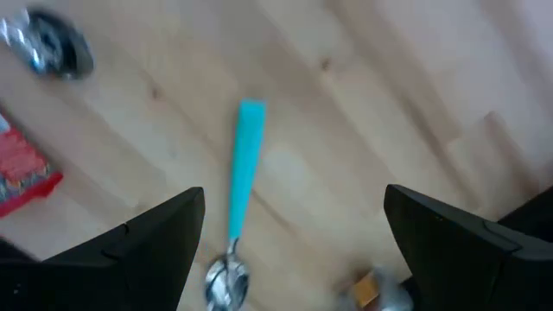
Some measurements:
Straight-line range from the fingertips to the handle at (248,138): 10 cm.
